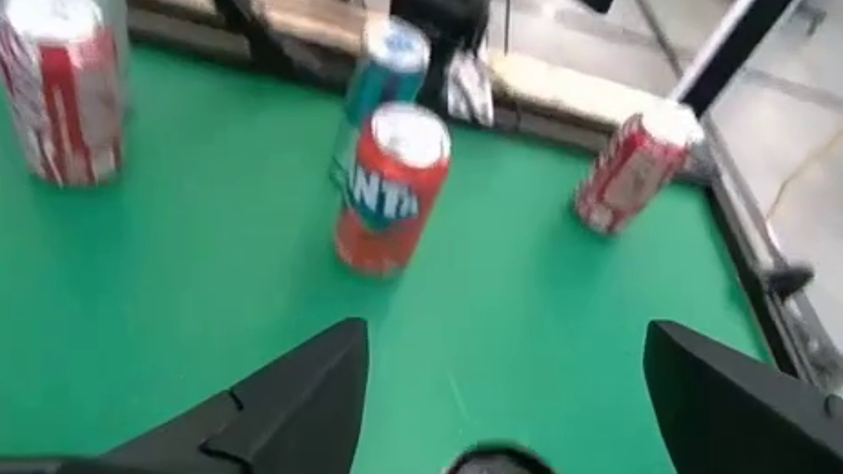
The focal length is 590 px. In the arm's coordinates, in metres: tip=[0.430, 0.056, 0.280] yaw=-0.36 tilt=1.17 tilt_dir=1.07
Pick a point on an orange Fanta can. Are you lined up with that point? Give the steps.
Orange Fanta can: at (390, 186)
Spot straight below the gripper: below the image
Offset right in the image ~ -0.003 m
Offset up in the image ~ 0.239 m
Image right, in the arm's axes = (cos(yaw), sin(yaw)) = (cos(-0.36), sin(-0.36)) = (0.936, -0.352)
Image up, in the arm's axes = (-sin(yaw), cos(yaw)) = (0.352, 0.936)
Move = offset right * image right + offset up * image up = -0.003 * (0.936, -0.352) + 0.239 * (0.352, 0.936) = (0.081, 0.225) m
New position = tip + move = (0.430, 0.056) + (0.081, 0.225) = (0.511, 0.281) m
Length of the move = sqrt(0.081**2 + 0.225**2) = 0.239 m
Lined up (within 0.02 m)? 0.239 >= 0.02, so no
